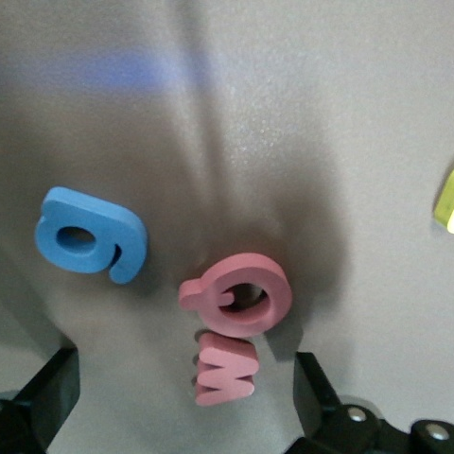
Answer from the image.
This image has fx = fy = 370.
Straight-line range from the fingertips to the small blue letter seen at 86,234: 0.085 meters.
